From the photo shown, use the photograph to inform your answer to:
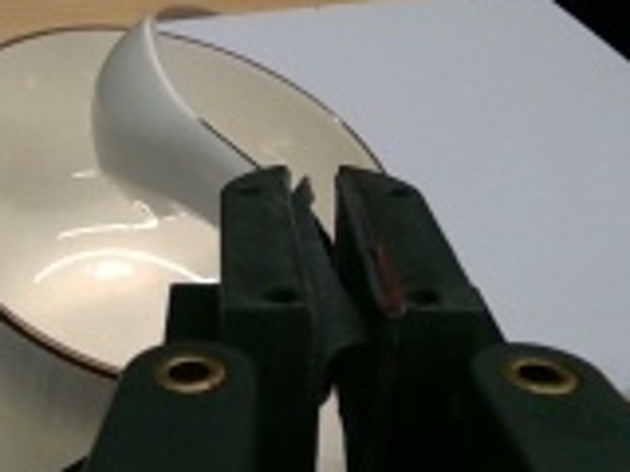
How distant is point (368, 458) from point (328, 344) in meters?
0.012

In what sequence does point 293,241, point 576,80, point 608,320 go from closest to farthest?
point 293,241 < point 608,320 < point 576,80

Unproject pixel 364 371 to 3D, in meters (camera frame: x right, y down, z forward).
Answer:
(0.005, 0.013, 0.087)

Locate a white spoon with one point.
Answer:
(155,100)

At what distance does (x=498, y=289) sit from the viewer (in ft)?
1.003

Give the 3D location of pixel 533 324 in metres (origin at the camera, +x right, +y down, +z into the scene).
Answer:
(0.074, 0.030, 0.302)

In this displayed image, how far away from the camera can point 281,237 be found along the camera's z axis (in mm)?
93

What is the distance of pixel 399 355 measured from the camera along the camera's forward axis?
80 mm

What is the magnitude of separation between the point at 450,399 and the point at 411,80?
305 mm

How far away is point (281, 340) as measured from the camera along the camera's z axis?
79 mm

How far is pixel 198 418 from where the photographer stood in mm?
64

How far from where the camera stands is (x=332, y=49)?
0.362 meters

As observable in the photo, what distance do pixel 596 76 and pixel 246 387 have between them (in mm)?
427

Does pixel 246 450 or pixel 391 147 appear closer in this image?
pixel 246 450

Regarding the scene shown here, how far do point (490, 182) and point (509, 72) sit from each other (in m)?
0.092

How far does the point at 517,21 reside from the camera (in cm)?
46.0

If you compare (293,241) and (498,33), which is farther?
(498,33)

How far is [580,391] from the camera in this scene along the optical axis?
7.1cm
